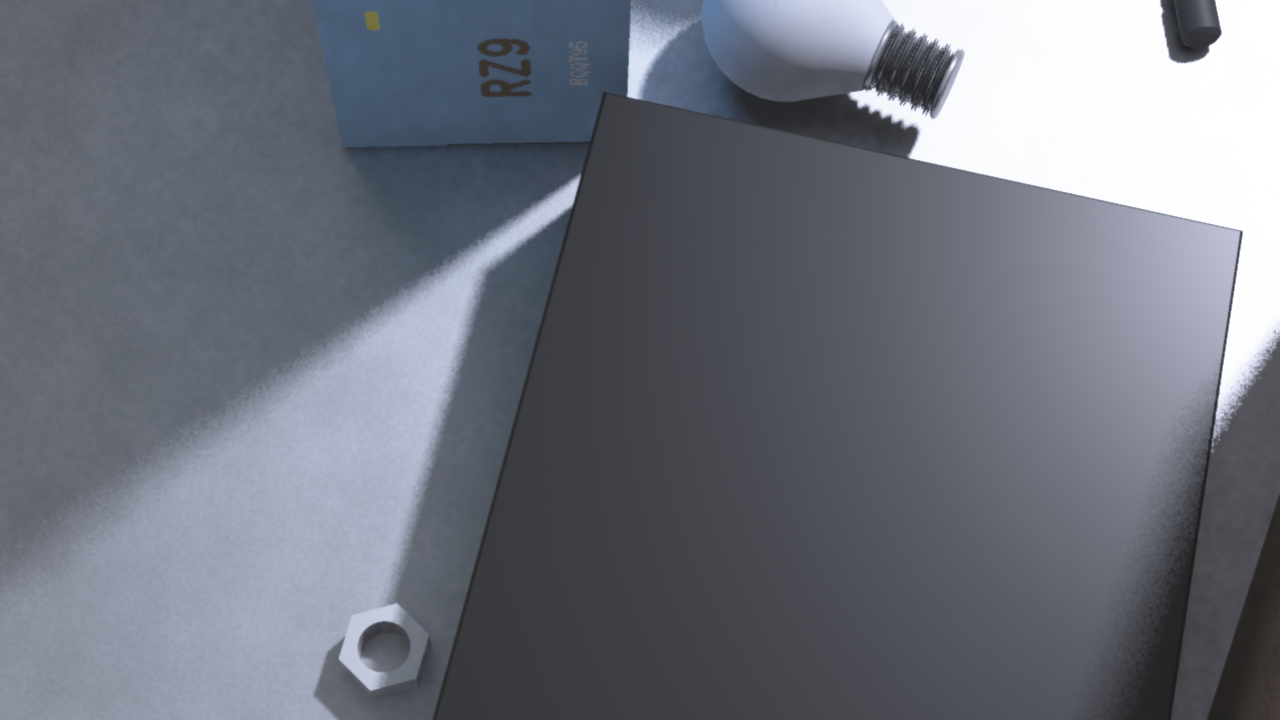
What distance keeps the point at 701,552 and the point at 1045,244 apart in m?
0.095

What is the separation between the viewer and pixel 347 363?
0.499 meters

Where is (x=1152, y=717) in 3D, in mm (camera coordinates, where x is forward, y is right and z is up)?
(430, 94, -66)

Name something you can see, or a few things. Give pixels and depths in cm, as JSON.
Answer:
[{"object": "nut", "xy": [376, 626], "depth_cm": 47.1}]

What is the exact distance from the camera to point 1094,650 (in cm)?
43.4

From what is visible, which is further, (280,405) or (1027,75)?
(1027,75)

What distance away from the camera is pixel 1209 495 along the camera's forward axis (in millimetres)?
492

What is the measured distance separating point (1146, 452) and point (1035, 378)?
0.083ft

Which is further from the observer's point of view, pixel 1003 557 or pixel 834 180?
pixel 834 180

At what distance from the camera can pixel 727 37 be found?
50.1cm

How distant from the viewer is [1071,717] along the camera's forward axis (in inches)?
16.90

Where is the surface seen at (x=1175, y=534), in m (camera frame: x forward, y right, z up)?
(0.443, 0.101, -0.033)

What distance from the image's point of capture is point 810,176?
18.52 inches

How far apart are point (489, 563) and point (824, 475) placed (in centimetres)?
6.6

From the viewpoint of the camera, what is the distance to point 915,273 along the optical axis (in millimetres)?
463

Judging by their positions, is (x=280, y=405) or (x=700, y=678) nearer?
(x=700, y=678)

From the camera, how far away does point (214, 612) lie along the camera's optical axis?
1.566 ft

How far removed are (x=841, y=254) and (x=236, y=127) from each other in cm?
14.4
